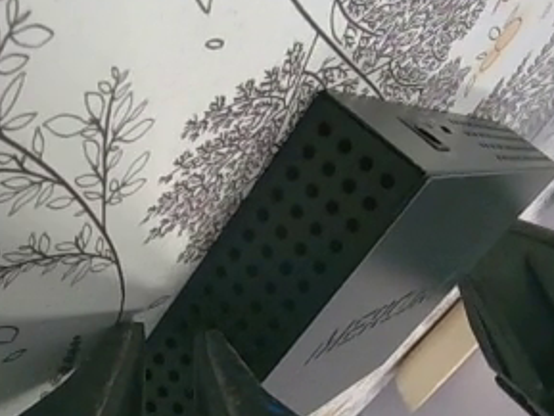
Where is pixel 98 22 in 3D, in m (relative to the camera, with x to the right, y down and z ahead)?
(-0.019, -0.020, 0.081)

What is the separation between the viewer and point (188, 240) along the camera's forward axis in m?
0.140

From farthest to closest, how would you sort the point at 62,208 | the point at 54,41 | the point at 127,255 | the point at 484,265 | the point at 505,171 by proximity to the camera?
the point at 484,265 → the point at 505,171 → the point at 127,255 → the point at 62,208 → the point at 54,41

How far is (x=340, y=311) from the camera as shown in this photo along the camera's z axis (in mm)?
153

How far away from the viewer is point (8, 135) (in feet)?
0.266

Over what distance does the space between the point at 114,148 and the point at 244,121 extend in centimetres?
3.0

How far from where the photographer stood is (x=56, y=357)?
5.10 inches

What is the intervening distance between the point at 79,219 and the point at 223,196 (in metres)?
0.038

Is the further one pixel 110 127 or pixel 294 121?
pixel 294 121

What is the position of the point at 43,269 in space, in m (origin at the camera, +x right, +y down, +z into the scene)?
(-0.034, 0.009, 0.106)

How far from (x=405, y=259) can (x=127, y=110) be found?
8.5 cm

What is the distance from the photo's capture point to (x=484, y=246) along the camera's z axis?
24.2cm

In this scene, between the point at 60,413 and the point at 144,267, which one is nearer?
the point at 60,413

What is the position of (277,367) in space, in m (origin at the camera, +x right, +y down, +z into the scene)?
(0.000, 0.031, 0.148)

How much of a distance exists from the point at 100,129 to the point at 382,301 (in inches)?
4.09

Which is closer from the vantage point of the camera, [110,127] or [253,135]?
[110,127]

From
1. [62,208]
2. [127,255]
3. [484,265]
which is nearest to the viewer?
[62,208]

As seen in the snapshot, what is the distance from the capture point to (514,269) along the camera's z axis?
29.8cm

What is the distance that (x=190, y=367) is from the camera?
15.4cm

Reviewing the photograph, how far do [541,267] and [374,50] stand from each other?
18.2cm

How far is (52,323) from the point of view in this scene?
12.0 cm

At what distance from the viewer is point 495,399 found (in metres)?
0.772
